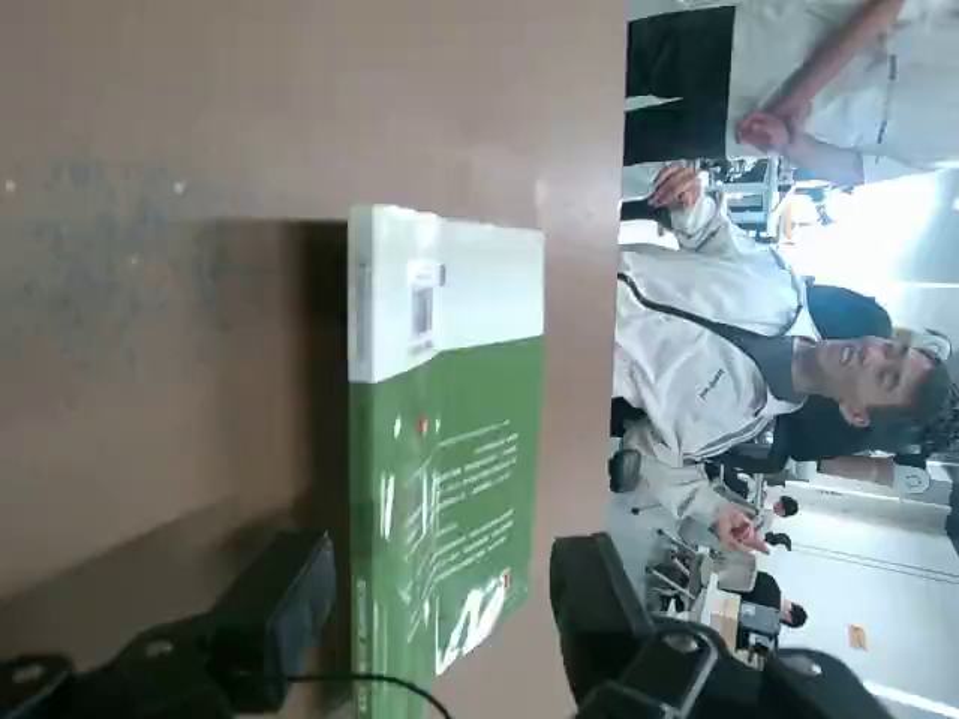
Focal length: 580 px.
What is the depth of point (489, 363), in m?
0.31
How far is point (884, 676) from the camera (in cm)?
554.6
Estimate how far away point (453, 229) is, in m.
0.27
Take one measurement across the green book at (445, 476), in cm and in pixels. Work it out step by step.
True size ≈ 22.9 cm
Opposite edges: (445, 219), (445, 670)
Apparent size = 670 − 219 = 451 px
